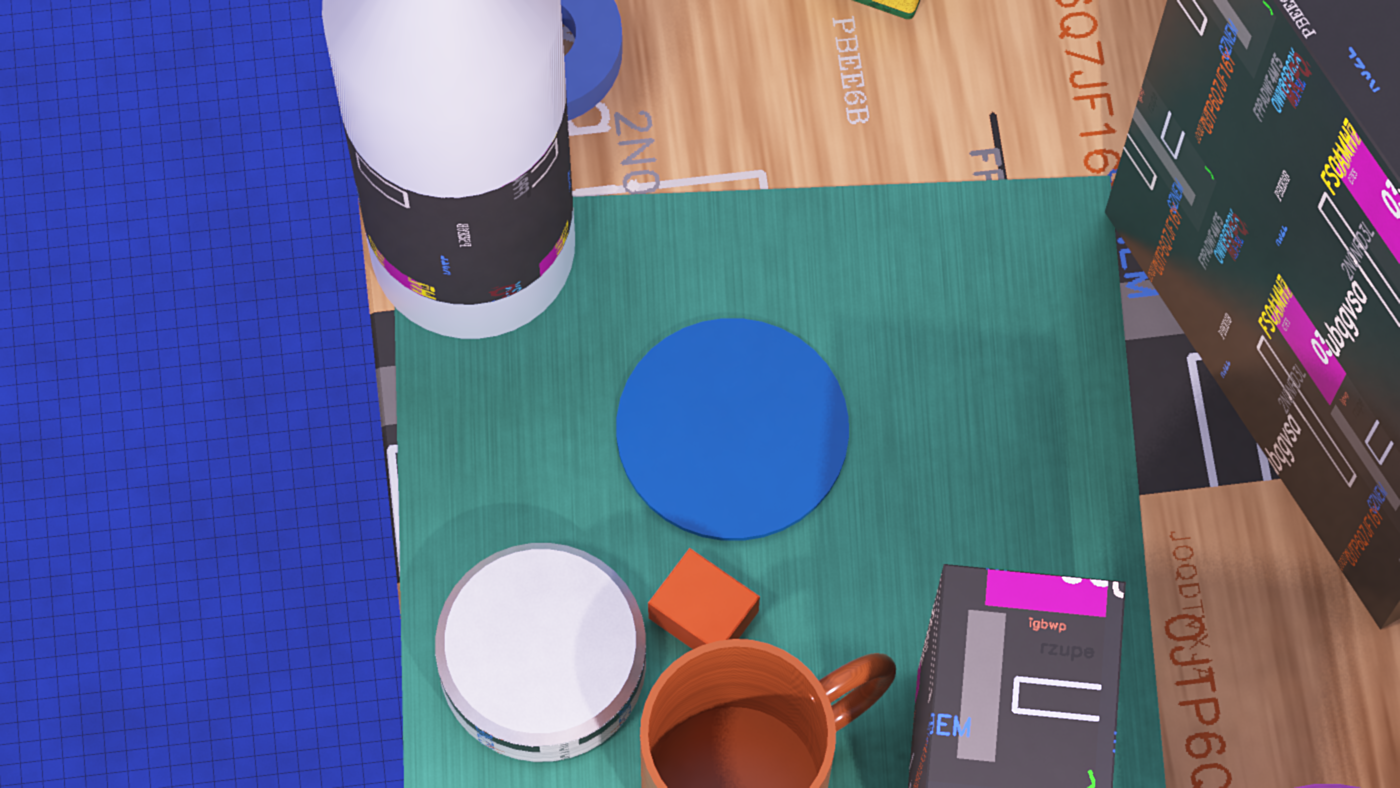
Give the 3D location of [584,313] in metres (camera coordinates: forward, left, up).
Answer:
(1.560, 0.049, 0.034)

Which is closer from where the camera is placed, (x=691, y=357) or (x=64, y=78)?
(x=691, y=357)

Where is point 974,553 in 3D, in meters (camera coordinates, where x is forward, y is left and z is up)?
(1.525, -0.114, -0.066)

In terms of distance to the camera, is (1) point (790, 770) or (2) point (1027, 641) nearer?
(2) point (1027, 641)

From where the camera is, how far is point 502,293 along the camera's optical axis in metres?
1.513

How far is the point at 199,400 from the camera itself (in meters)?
2.458

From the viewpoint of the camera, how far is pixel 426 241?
4.777 ft

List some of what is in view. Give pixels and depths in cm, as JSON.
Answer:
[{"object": "mug", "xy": [751, 717], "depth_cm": 149.7}, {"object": "coaster", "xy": [732, 429], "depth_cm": 153.8}]

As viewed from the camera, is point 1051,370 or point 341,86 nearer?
point 341,86

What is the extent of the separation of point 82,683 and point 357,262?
0.342 m

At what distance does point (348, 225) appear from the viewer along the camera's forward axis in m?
2.501

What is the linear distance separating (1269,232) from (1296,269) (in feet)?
0.061

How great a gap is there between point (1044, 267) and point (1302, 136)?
0.259 m

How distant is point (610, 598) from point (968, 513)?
16.0 centimetres

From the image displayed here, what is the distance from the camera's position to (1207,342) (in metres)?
1.536

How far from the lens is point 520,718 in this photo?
146.4cm

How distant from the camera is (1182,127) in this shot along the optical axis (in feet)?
4.704

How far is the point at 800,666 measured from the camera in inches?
55.49
